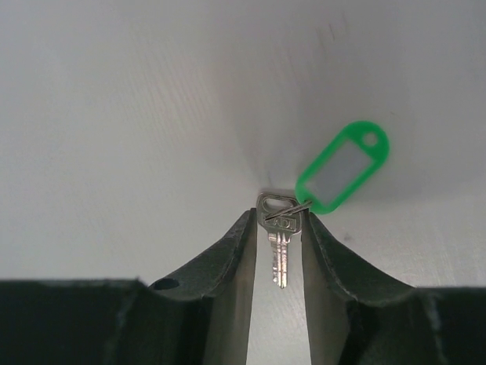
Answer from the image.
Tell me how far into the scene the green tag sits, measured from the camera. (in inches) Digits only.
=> 5.7
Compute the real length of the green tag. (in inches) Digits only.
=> 1.8
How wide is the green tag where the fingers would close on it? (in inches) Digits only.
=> 0.9
